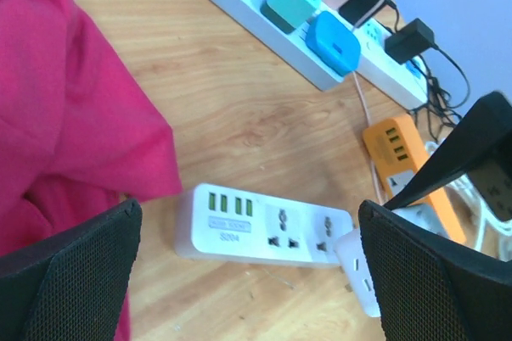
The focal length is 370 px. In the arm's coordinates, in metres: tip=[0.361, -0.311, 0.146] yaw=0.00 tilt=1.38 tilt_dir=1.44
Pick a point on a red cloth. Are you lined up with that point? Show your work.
Red cloth: at (26, 130)
Where the gripper would land if lowered straight down: (142, 260)
Gap right in the image ≈ -0.085 m
Gap up in the image ≈ 0.029 m
Image right, in the arm's axes = (cos(yaw), sin(yaw)) = (cos(0.00), sin(0.00)) = (1.000, 0.000)
Image up, in the arm's axes = (-sin(yaw), cos(yaw)) = (0.000, 1.000)
Move = gap right · image right + gap up · image up = -0.085 · (1.000, 0.000) + 0.029 · (0.000, 1.000) = (-0.085, 0.029) m
Target = tip + move = (0.361, -0.311) + (-0.085, 0.029) = (0.276, -0.282) m
Distance to move = √((-0.085)² + 0.029²) = 0.090 m
Lined up (within 0.02 m)? 0.090 ≥ 0.02, so no
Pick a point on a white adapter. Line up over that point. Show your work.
White adapter: at (239, 226)
Where the gripper would land if lowered straight down: (142, 260)
Gap right in the image ≈ 0.057 m
Gap up in the image ≈ 0.027 m
Image right, in the arm's axes = (cos(yaw), sin(yaw)) = (cos(0.00), sin(0.00)) = (1.000, 0.000)
Image up, in the arm's axes = (-sin(yaw), cos(yaw)) = (0.000, 1.000)
Move = gap right · image right + gap up · image up = 0.057 · (1.000, 0.000) + 0.027 · (0.000, 1.000) = (0.057, 0.027) m
Target = tip + move = (0.361, -0.311) + (0.057, 0.027) = (0.418, -0.284) m
Distance to move = √(0.057² + 0.027²) = 0.063 m
Already lined up (within 0.02 m)? 0.063 ≥ 0.02, so no
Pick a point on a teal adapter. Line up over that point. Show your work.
Teal adapter: at (289, 7)
Where the gripper would land if lowered straight down: (142, 260)
Gap right in the image ≈ 0.083 m
Gap up in the image ≈ 0.237 m
Image right, in the arm's axes = (cos(yaw), sin(yaw)) = (cos(0.00), sin(0.00)) = (1.000, 0.000)
Image up, in the arm's axes = (-sin(yaw), cos(yaw)) = (0.000, 1.000)
Move = gap right · image right + gap up · image up = 0.083 · (1.000, 0.000) + 0.237 · (0.000, 1.000) = (0.083, 0.237) m
Target = tip + move = (0.361, -0.311) + (0.083, 0.237) = (0.444, -0.074) m
Distance to move = √(0.083² + 0.237²) = 0.251 m
Already lined up (within 0.02 m)? 0.251 ≥ 0.02, so no
